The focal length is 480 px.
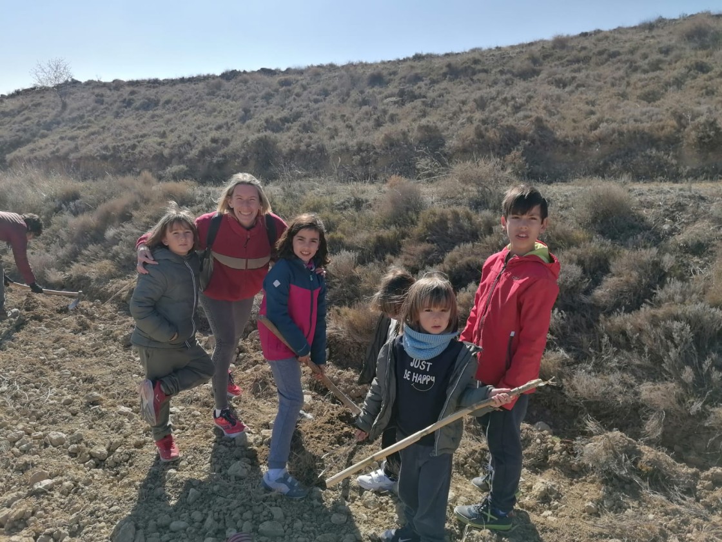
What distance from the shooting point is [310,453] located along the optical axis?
12.0 ft

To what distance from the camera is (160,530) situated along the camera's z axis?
3.01m

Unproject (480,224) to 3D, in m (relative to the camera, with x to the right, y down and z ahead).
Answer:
(1.68, -0.65, 6.78)

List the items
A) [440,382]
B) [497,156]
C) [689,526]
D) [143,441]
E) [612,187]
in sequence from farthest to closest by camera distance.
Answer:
[497,156]
[612,187]
[143,441]
[689,526]
[440,382]

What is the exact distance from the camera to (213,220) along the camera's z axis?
366 centimetres

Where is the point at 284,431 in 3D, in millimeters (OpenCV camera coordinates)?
(-500, 1049, 3164)

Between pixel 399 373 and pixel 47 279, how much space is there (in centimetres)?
771

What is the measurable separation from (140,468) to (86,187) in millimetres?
10597

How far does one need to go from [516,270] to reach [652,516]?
1918 millimetres

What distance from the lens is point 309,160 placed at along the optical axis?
14.6 meters

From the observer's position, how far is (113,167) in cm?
1731

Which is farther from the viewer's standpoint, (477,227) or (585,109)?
(585,109)

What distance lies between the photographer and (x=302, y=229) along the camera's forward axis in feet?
10.3

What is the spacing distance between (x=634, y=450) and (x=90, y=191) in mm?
12271

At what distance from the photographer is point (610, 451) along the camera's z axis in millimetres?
3576

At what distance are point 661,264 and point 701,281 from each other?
0.42 m

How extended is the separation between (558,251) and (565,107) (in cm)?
890

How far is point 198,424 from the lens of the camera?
4086mm

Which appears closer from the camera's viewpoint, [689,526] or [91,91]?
[689,526]

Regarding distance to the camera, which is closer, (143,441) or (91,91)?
(143,441)

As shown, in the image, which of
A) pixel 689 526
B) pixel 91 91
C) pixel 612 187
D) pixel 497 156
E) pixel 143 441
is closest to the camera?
pixel 689 526

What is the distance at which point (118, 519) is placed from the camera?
10.1 ft

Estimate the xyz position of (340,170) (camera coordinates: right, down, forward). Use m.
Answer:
(-0.57, -2.81, 13.45)
